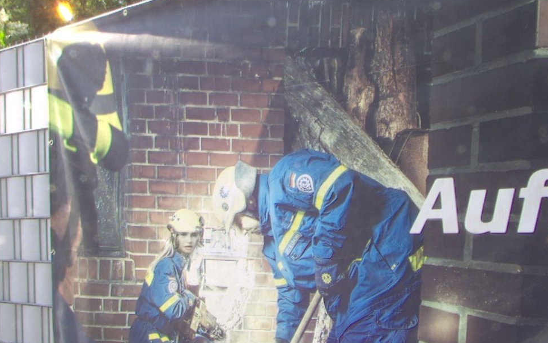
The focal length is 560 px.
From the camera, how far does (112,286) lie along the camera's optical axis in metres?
2.26

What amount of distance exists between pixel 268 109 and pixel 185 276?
2.29 feet

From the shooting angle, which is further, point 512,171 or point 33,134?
point 33,134

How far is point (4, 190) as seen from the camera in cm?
274

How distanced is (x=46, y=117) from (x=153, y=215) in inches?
31.4

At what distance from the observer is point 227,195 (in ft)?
6.72

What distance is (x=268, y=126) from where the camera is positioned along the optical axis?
1974mm

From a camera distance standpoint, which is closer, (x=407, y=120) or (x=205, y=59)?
(x=407, y=120)

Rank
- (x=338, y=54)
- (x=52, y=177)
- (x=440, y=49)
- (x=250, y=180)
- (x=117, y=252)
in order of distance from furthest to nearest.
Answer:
(x=52, y=177) > (x=117, y=252) > (x=250, y=180) > (x=338, y=54) > (x=440, y=49)

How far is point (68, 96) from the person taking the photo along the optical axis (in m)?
2.50

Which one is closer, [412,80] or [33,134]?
[412,80]

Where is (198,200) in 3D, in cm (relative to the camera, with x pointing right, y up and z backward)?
(-30, -11, -215)

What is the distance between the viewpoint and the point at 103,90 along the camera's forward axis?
2390 mm

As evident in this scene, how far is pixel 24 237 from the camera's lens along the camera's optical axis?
2.64 m

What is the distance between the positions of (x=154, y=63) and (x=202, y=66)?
207 millimetres

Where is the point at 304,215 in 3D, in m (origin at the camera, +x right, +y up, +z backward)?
(0.10, -0.15, -1.88)

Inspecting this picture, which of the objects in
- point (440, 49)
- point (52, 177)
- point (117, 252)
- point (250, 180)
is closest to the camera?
point (440, 49)

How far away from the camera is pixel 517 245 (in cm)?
147

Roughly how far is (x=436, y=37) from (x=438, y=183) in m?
0.41

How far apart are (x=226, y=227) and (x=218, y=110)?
1.38ft

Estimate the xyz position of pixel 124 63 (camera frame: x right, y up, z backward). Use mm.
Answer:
(-621, 427, -2350)

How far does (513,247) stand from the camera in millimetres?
1550

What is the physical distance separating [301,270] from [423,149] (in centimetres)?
57
